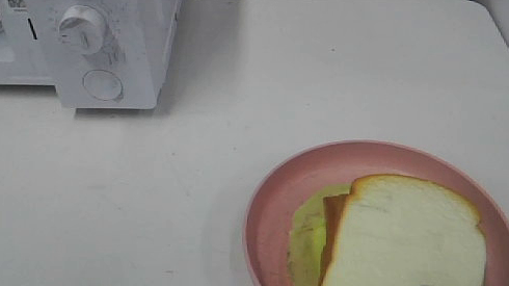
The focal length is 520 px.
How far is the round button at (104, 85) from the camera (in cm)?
48.0
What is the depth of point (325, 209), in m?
0.409
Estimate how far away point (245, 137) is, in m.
0.510
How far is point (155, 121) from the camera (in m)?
0.526
